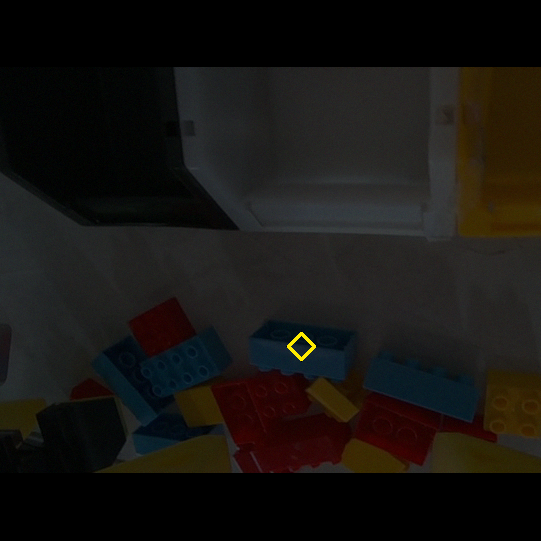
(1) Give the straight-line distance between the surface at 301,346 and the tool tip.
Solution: 182 millimetres
